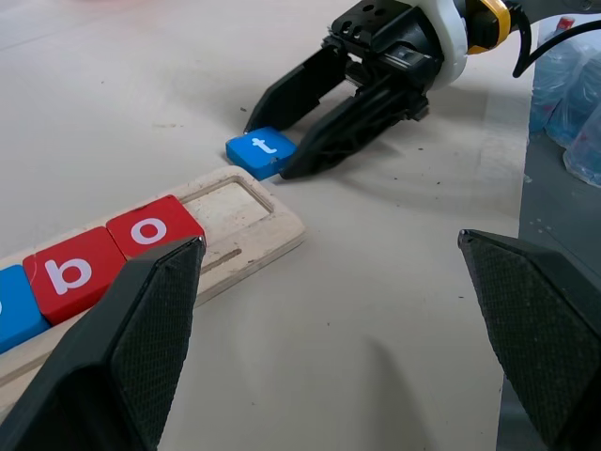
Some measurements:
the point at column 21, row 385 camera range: 4.3 in.
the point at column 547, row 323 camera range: 2.7 in.
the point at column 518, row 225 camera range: 7.2 in.
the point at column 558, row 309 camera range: 2.6 in.
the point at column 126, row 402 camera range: 2.4 in.
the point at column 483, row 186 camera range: 7.9 in.
